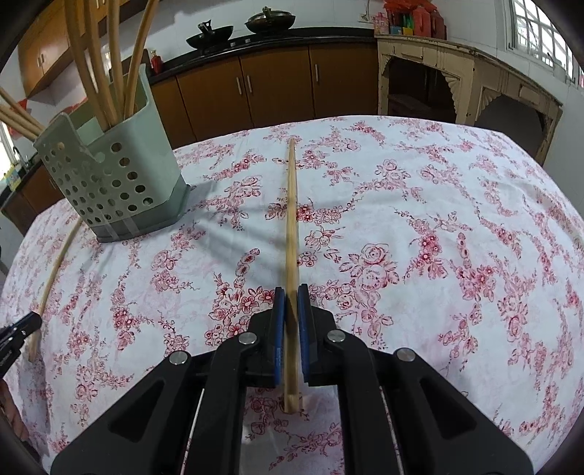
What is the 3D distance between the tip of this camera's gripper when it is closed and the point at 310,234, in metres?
0.053

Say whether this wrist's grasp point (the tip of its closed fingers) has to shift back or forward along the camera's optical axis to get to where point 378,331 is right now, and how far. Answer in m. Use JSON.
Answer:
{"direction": "back", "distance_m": 0.018}

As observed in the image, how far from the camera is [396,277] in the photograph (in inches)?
5.16

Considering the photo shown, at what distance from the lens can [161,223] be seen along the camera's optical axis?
0.612 ft

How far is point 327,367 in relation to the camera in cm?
6.5

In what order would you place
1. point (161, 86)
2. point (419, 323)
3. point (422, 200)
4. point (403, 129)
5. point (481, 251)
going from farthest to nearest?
point (161, 86) > point (403, 129) > point (422, 200) > point (481, 251) > point (419, 323)

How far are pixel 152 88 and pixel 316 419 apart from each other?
1531 mm

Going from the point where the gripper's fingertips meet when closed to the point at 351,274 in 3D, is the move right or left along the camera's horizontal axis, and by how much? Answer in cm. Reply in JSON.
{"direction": "right", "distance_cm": 3.6}

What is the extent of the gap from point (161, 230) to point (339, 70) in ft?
4.328

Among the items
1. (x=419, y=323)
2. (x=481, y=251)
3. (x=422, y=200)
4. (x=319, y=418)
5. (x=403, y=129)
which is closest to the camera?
(x=319, y=418)

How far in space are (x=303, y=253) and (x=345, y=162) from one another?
0.122m

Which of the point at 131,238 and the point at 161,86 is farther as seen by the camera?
the point at 161,86

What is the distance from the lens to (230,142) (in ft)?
0.926

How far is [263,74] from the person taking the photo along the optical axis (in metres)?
1.004

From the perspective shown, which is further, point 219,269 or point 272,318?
point 219,269

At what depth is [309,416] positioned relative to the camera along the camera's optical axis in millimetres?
86

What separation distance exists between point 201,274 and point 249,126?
1323 millimetres

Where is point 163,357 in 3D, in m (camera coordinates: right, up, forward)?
(-0.081, -0.075, 0.110)

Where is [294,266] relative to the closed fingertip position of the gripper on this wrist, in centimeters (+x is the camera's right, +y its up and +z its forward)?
(0.1, 1.8, 1.5)

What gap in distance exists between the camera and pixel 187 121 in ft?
3.762

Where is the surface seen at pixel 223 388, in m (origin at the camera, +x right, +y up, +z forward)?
(-0.020, -0.043, 0.052)

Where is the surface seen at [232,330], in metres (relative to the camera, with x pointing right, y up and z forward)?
(-0.035, -0.054, 0.121)

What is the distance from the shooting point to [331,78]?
1.049 meters

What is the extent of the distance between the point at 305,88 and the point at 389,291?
51.86 inches

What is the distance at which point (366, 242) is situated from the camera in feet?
0.499

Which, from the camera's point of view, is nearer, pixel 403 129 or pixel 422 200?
pixel 422 200

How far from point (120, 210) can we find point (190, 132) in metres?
1.313
